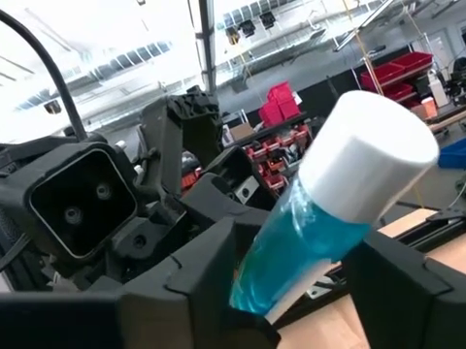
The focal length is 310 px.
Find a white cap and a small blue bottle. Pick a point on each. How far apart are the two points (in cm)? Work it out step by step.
White cap: pixel (374, 150), depth: about 5.5 cm
Small blue bottle: pixel (358, 171), depth: about 5.8 cm
Offset across the image: about 0.4 cm
Depth offset = 5.8 - 5.5 = 0.3 cm
Distance = sqrt(offset across the image^2 + depth offset^2) = sqrt(0.4^2 + 0.3^2) = 0.5 cm
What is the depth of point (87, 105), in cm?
407.1
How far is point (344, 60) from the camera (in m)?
4.709
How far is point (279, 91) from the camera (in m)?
2.158
